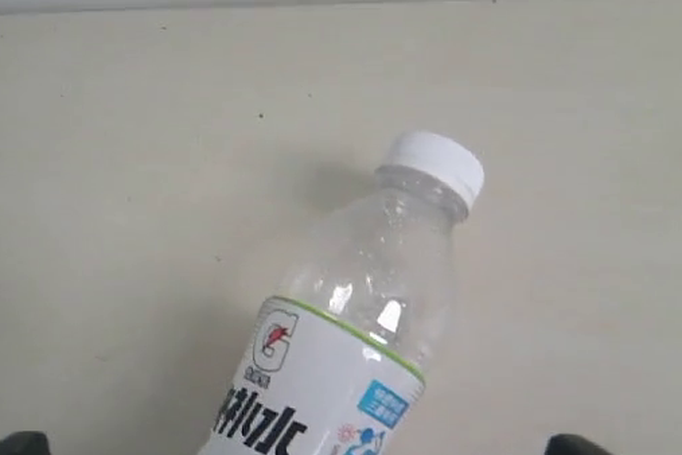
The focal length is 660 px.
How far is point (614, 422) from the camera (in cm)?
25.8
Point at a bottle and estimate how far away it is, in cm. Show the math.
Pixel: (328, 377)
Endpoints: (236, 374), (381, 453)
Size in the image = √((381 − 236)² + (453 − 374)²) = 165 px
Actual size ≈ 6.1 cm
Depth = focal length × actual size / size in the image = 660 × 6.1 / 165 = 24.4 cm
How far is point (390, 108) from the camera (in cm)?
33.5
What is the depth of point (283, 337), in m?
0.238
